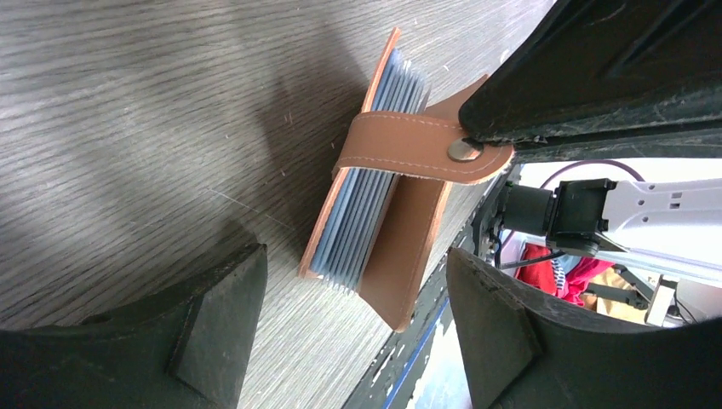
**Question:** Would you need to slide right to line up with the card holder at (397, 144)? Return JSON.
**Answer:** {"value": true}

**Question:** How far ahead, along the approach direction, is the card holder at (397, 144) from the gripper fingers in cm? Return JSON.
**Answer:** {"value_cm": 0.6}

